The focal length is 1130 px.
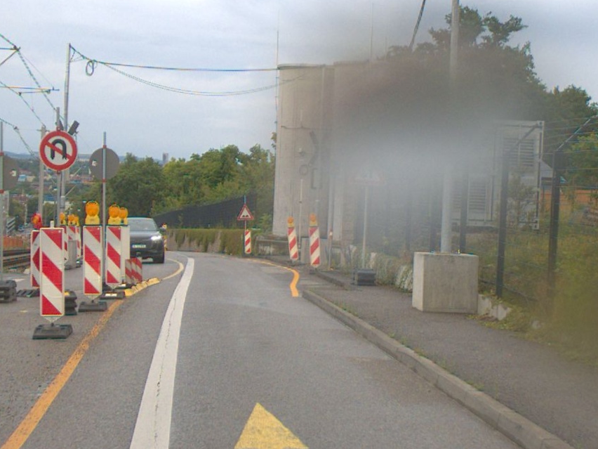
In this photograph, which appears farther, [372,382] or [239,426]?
[372,382]

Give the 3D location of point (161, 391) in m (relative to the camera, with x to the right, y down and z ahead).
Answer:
(-1.20, 1.39, 9.89)

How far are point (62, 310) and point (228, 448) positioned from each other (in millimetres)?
6946

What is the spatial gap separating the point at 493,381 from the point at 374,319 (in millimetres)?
6047

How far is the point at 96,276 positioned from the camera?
1791 centimetres

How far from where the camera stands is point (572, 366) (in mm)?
11251

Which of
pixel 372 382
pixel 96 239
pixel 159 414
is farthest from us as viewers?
pixel 96 239

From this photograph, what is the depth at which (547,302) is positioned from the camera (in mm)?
14299

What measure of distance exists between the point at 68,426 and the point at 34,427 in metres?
0.24

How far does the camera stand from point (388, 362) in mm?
12177

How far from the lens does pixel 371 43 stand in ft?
173

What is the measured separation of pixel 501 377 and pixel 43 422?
4.15m

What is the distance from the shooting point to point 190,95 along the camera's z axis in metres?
37.8

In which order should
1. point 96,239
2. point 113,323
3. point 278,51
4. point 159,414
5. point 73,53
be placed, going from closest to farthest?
point 159,414, point 113,323, point 96,239, point 73,53, point 278,51

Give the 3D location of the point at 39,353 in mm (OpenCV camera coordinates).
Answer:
(-2861, 1347, 12487)

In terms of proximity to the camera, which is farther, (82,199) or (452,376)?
(82,199)

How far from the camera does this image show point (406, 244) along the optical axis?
24.4 m

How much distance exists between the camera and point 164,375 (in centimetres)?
1089

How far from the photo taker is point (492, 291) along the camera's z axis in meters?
18.1

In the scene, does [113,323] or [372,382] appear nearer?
[372,382]

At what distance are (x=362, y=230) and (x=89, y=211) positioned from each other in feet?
46.2

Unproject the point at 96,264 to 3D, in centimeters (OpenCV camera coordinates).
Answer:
(-320, 60, 1791)

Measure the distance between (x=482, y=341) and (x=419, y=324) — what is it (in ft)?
7.02
